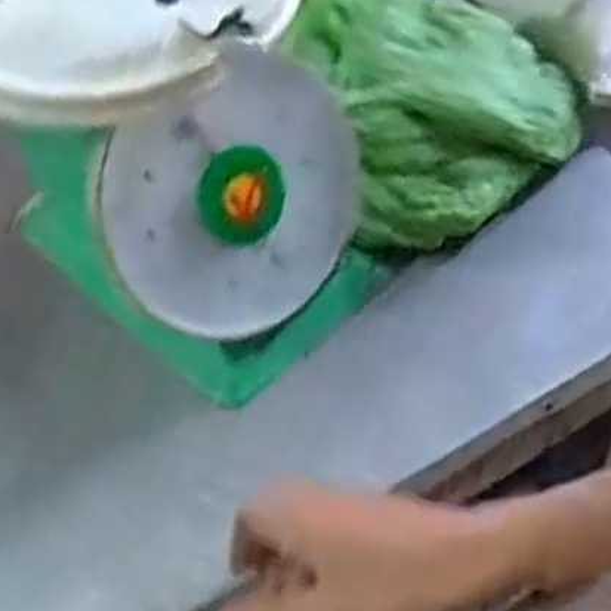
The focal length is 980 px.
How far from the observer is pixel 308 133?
696 millimetres

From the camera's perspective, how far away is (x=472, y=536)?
455 millimetres

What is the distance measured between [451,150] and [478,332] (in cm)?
14.4

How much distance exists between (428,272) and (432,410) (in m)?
0.11

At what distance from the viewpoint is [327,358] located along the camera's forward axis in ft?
2.43

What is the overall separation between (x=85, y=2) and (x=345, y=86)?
285 mm

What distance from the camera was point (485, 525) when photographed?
17.85 inches

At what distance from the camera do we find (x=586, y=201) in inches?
30.34

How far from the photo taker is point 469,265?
2.525 ft

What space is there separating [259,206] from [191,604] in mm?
266

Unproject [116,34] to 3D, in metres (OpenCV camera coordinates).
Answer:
(-0.103, -0.148, 0.545)

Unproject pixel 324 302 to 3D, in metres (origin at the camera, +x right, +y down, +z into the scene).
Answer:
(0.015, -0.002, 0.743)

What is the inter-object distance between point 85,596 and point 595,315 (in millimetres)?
434

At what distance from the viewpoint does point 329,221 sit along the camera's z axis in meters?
0.73

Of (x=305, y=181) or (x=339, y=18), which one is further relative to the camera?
(x=339, y=18)

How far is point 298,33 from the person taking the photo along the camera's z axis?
2.616ft

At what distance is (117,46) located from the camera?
54.2cm

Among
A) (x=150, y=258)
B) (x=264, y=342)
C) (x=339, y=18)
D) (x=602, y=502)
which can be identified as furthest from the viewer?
(x=339, y=18)

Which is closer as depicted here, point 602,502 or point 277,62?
point 602,502

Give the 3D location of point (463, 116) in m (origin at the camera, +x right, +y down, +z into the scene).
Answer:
(0.123, -0.147, 0.751)

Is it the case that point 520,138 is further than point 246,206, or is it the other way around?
point 520,138

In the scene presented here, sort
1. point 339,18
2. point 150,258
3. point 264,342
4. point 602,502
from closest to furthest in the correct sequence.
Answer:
point 602,502 → point 150,258 → point 264,342 → point 339,18

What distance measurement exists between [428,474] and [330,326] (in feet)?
0.44
